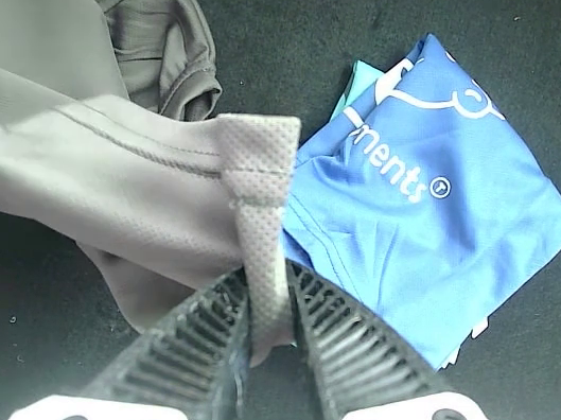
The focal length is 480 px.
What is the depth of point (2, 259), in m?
0.267
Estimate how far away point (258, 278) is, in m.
0.117
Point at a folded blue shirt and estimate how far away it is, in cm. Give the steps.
Location: (434, 208)
Edge pixels: (332, 118), (510, 295)
Size in pixels = √((510 − 332)² + (295 − 118)²) = 251 px
Actual size ≈ 16.1 cm
Depth = focal length × actual size / size in pixels = 480 × 16.1 / 251 = 30.8 cm
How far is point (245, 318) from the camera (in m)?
0.111
